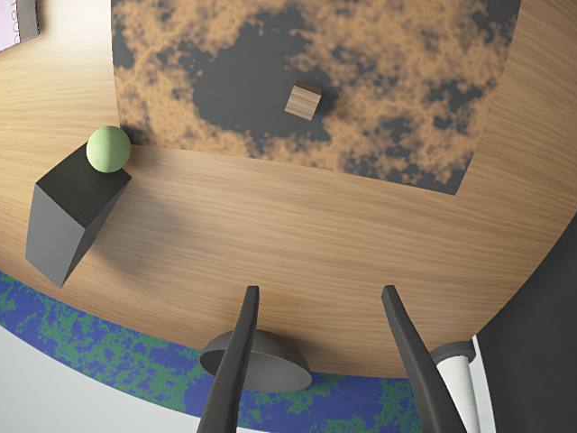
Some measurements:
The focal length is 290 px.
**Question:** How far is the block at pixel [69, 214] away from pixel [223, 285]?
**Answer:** 20.9 centimeters.

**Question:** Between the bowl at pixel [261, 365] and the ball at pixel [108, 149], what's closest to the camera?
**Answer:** The ball.

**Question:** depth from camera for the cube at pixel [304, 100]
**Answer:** 18.9 centimeters.

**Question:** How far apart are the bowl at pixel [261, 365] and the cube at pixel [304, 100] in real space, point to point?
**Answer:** 44.0 centimeters.

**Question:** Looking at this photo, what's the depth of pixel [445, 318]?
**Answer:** 35.7 centimeters.

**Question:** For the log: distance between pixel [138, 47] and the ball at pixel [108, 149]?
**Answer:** 8.8 centimeters.

